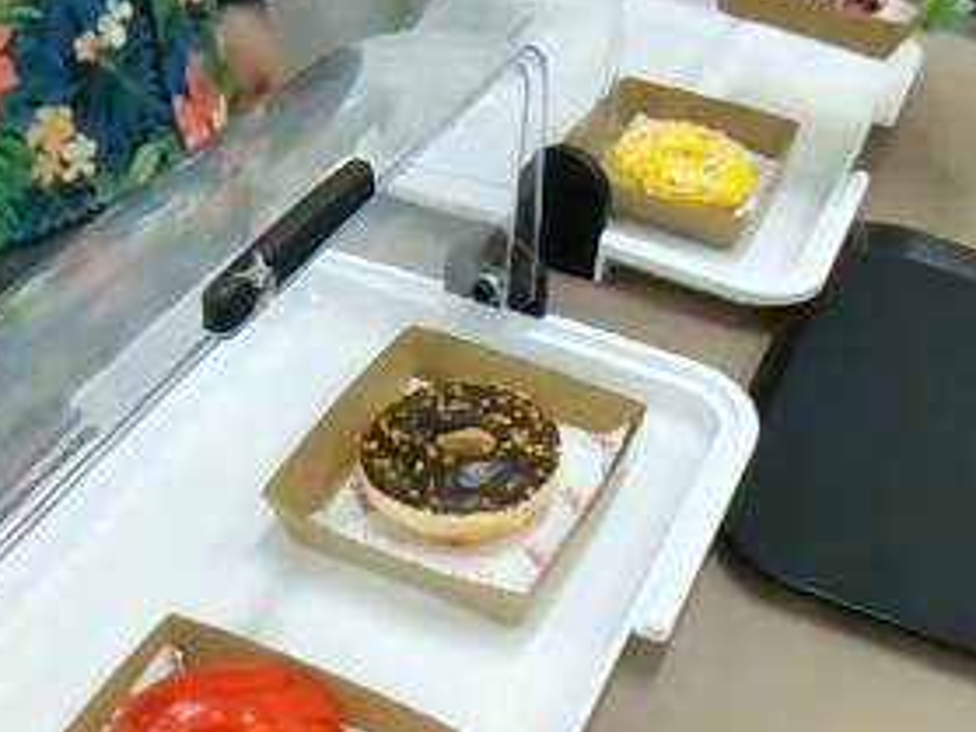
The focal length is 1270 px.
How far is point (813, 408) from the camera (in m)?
0.670
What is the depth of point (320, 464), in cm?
57.5
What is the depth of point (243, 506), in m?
0.581
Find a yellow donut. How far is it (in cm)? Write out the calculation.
Pixel: (669, 155)
Endpoints: (611, 148), (752, 175)
Size in the image = √((752 − 611)² + (175 − 148)²) = 144 px
Actual size ≈ 9.2 cm
Depth = focal length × actual size ÷ size in the image = 1270 × 9.2 ÷ 144 = 81.1 cm
